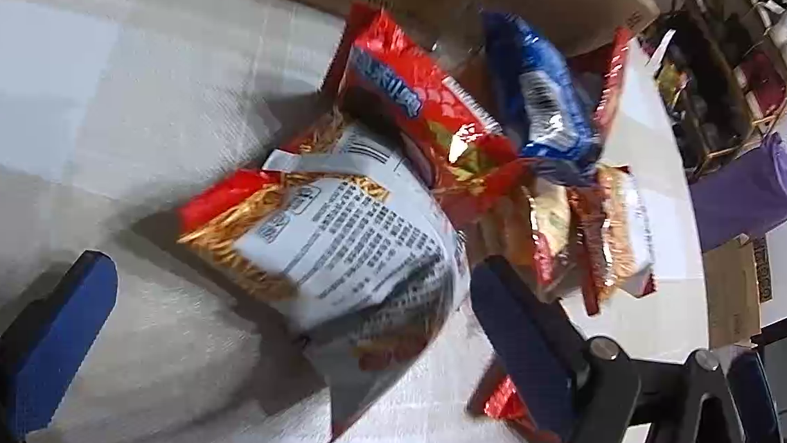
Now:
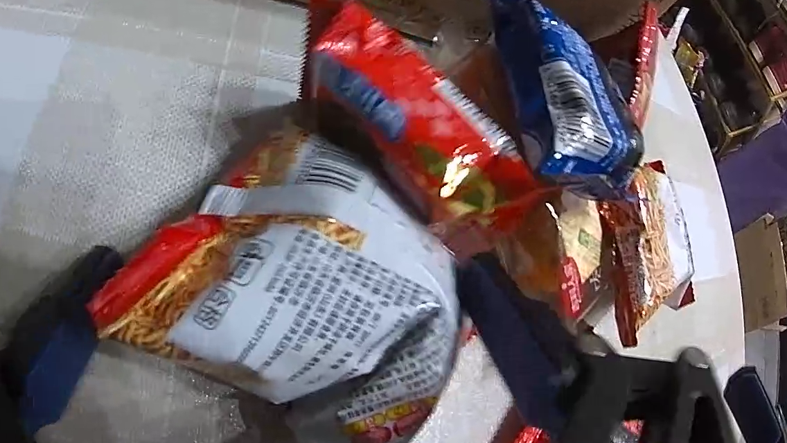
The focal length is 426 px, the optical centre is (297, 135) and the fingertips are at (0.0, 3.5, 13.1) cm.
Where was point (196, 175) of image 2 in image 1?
[233, 147]
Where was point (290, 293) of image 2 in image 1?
[330, 224]
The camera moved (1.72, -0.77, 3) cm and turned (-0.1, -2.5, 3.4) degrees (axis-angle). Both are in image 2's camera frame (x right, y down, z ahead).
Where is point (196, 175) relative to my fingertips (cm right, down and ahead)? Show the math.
In image 1: (233, 147)
Lens distortion: small
Corrected for the turn = (233, 147) rotated by (0.1, 2.5, -3.4) degrees = (253, 149)
Disparity in x = 253 - 196 = 57 px
Pixels from centre = 253 - 297 = -44 px
Depth = (focal length × move right - pixels from centre × move ahead) / disparity = (426 × 1.72 - (-44) × 3) / 57 = (732.72 - (-132)) / 57 = 864.72 / 57 = 15.2 cm
Right of the camera = (x - centre x) × depth / focal length = (196 - 297) × 15.2 / 426 = -3.6 cm
Down from the camera = (y - centre y) × depth / focal length = (175 - 135) × 15.2 / 426 = 1.4 cm
Offset = (right, down, depth) - fingertips = (-3.6, 1.4, 15.2) - (0.0, 3.5, 13.1) = (-3.6, -2.1, 2.1) cm
Between the fingers? no
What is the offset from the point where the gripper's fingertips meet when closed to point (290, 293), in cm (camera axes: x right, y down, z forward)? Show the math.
In image 1: (330, 224)
Lens distortion: small
Corrected for the turn = (330, 224) rotated by (0.1, 2.5, -3.4) degrees = (354, 221)
Disparity in y = 221 - 293 = -72 px
Pixels from centre = 221 - 135 = 86 px
Depth = (focal length × move down - pixels from centre × move ahead) / disparity = (426 × (-0.77) - 86 × 3) / (-72) = (-328.02 - 258) / (-72) = -586.02 / (-72) = 8.1 cm
Right of the camera ≈ -0.1 cm
Down from the camera ≈ 3.2 cm
Offset = (right, down, depth) - fingertips = (-0.1, 3.2, 8.1) - (0.0, 3.5, 13.1) = (-0.1, -0.3, -5.0) cm
Between the fingers? maybe
